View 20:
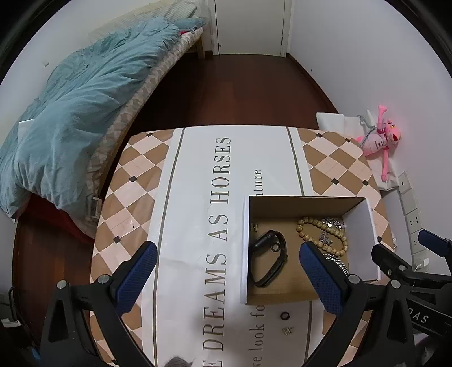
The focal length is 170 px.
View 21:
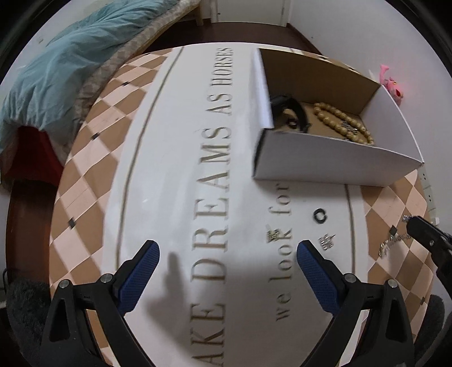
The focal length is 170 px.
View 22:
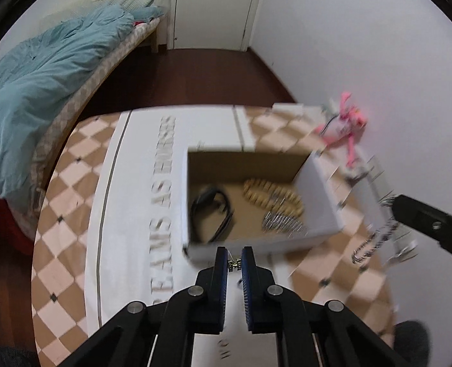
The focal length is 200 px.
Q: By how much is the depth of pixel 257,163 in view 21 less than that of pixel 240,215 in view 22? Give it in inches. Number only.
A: 5.6
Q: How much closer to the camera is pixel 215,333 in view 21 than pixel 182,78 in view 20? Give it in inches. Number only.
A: 50.0
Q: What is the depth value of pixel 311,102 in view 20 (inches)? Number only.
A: 45.0
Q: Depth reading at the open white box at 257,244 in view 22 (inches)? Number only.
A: 7.3
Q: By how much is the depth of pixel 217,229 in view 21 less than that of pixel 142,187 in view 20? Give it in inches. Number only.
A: 5.9
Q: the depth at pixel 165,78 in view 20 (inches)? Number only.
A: 55.9
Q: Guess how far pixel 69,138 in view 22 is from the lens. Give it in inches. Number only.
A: 12.5
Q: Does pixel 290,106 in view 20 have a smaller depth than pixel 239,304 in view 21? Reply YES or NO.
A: NO
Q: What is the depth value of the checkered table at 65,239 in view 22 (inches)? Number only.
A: 8.1
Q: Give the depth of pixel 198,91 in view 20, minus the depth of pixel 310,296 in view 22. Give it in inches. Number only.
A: 39.8
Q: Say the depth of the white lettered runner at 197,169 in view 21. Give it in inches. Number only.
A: 6.3
